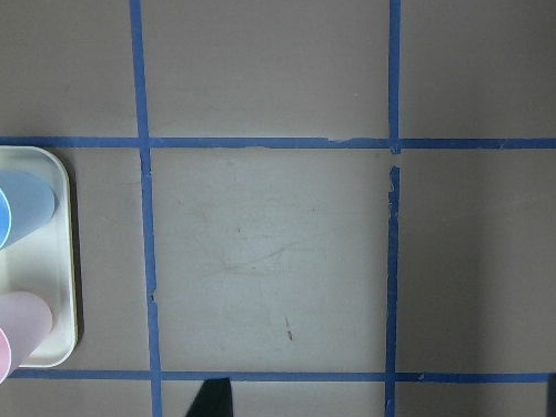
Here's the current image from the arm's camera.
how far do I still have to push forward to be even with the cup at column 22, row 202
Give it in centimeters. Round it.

Approximately 28cm.

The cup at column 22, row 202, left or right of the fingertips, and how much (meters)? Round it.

Left: 0.29m.

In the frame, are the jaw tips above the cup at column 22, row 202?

No.

